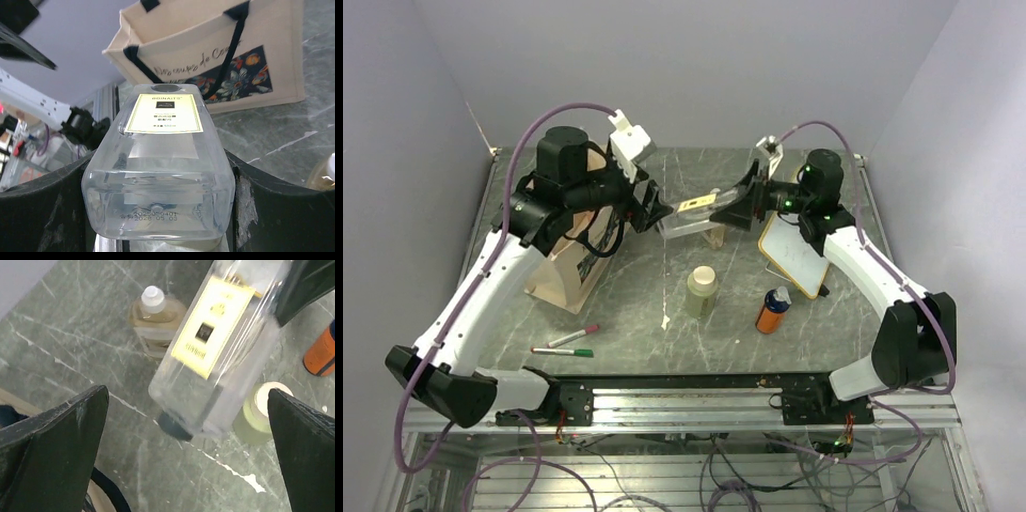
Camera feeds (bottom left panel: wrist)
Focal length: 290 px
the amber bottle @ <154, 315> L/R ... Left
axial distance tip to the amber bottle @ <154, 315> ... 22 centimeters
